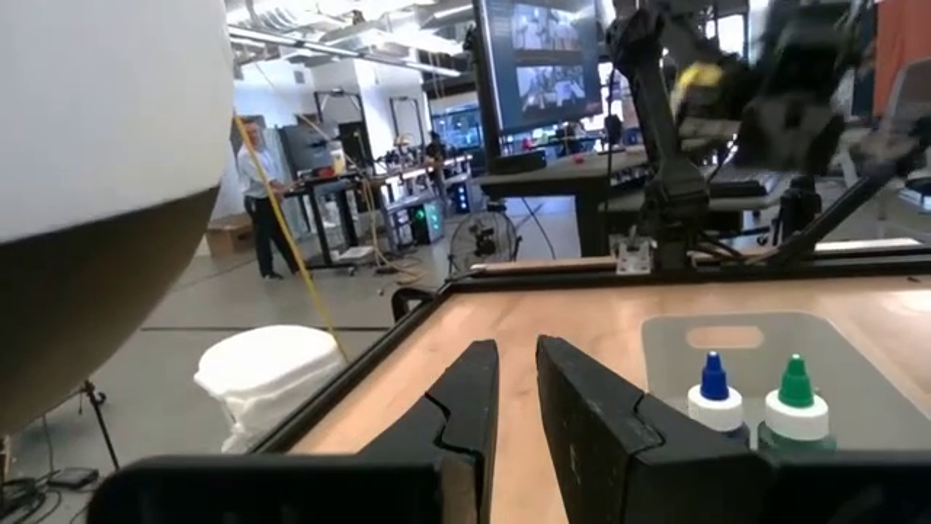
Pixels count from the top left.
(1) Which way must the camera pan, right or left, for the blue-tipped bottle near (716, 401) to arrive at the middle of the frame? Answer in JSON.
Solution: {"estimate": "right"}
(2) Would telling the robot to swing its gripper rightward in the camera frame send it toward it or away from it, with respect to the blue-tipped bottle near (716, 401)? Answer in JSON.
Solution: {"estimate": "toward it"}
